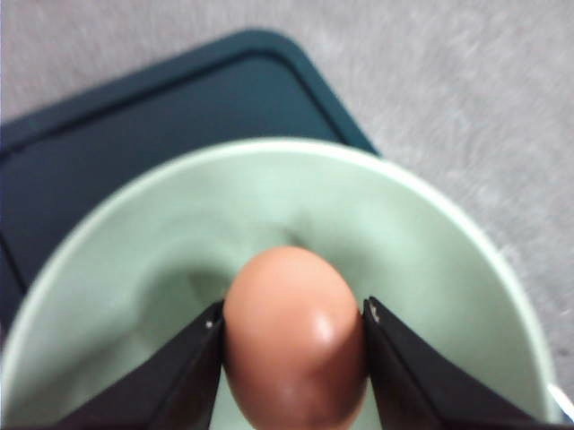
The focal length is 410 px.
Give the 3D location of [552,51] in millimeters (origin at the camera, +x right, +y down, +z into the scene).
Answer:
(148, -95, 238)

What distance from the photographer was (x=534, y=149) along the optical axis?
0.21m

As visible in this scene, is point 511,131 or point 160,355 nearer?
point 160,355

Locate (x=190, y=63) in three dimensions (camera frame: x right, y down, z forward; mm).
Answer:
(-52, -73, 197)

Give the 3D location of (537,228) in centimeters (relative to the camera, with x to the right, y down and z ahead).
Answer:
(11.5, 0.7, 19.7)

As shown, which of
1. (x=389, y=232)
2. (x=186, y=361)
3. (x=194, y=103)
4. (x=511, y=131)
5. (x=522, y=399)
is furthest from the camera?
(x=511, y=131)

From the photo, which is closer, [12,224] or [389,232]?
[389,232]

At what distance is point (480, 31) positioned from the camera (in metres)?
0.24

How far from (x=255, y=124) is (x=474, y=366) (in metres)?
0.14

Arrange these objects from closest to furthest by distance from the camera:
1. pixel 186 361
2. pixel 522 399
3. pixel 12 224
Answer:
pixel 186 361
pixel 522 399
pixel 12 224

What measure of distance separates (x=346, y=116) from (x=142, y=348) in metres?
0.13

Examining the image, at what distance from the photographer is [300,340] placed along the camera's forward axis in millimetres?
103

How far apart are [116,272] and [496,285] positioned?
0.11 m

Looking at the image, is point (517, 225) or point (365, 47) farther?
point (365, 47)

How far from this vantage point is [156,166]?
18.1 cm

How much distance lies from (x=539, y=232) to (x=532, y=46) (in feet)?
0.38

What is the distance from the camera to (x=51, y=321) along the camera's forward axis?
0.350ft

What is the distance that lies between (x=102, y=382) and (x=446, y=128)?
0.19m

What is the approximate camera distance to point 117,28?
207 mm

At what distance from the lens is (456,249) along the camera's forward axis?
0.13 m

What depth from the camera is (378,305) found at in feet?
0.40

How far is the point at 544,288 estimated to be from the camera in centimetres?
18.7
